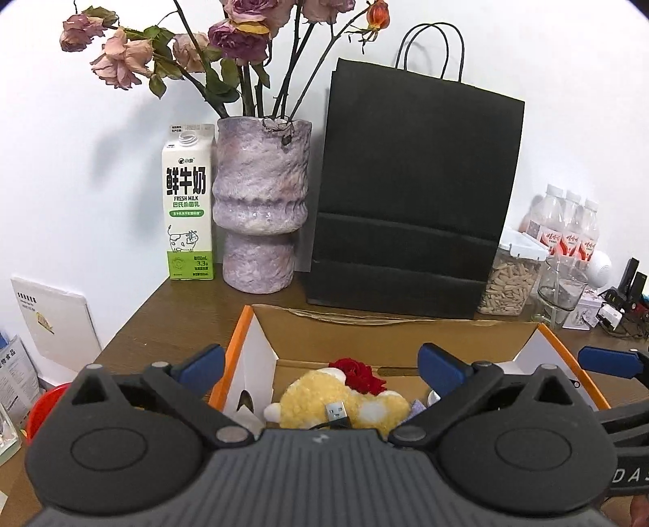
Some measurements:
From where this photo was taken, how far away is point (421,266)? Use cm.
Around 40.5 cm.
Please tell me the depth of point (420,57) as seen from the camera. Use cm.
It's roughly 37.7 cm from the lens.
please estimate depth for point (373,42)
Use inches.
Point (373,42) sits about 14.6 in away.
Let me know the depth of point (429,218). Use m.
I'd estimate 0.379 m.
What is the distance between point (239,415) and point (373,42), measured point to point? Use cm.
Approximately 51.2 cm.
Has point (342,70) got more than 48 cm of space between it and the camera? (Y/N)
N
